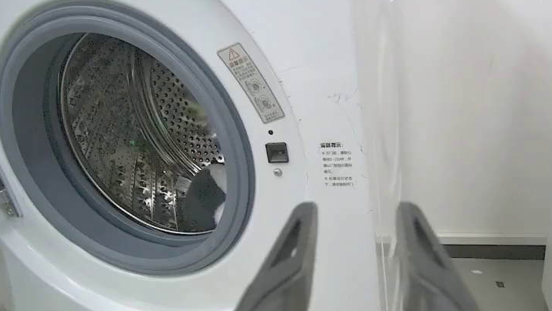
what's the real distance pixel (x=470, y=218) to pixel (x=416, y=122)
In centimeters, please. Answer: 28
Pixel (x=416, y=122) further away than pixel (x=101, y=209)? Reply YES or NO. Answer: YES.
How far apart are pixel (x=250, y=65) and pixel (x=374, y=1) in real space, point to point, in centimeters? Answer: 17
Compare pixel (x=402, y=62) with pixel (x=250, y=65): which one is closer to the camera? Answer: pixel (x=250, y=65)
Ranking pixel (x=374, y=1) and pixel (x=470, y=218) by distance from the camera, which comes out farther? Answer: pixel (x=470, y=218)
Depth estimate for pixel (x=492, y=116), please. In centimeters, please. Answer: 75
